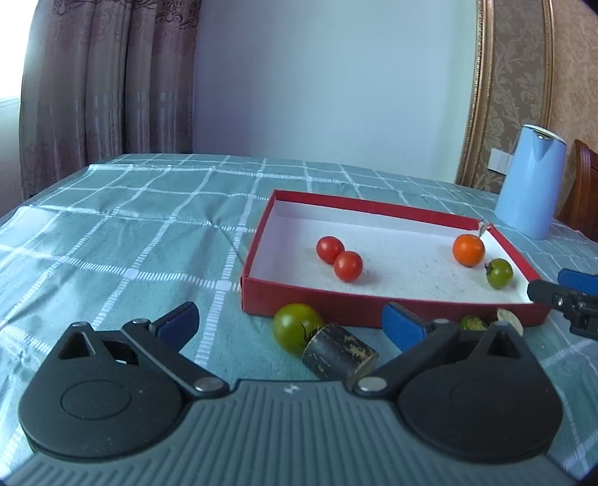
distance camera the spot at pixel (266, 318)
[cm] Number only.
19.8
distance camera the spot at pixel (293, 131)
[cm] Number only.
114.2
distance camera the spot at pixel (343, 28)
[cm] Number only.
89.1
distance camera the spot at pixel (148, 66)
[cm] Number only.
77.7
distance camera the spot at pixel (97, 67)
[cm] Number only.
57.1
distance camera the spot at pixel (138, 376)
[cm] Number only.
5.7
